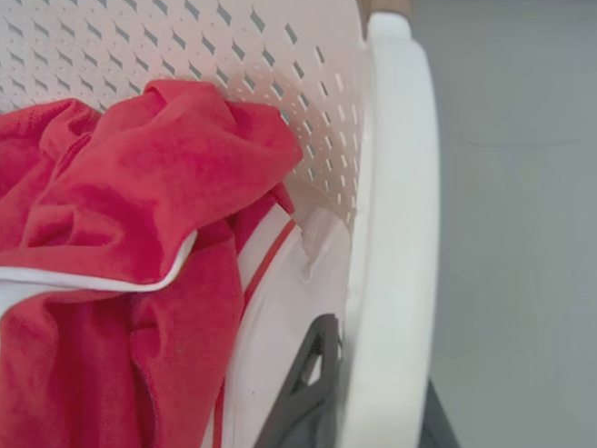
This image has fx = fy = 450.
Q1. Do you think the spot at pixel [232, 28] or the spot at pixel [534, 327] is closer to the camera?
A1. Measured from the camera, the closer of the spot at pixel [232, 28] and the spot at pixel [534, 327] is the spot at pixel [232, 28].

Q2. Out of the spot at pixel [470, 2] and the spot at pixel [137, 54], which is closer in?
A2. Comparing how far the spot at pixel [470, 2] and the spot at pixel [137, 54] are from the camera, the nearer is the spot at pixel [137, 54].

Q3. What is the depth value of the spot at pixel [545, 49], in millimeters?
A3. From where the picture was taken, the spot at pixel [545, 49] is about 260 mm away.

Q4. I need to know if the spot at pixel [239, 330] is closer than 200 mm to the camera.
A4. yes

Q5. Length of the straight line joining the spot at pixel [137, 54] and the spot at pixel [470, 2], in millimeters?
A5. The spot at pixel [137, 54] and the spot at pixel [470, 2] sit about 207 mm from each other.

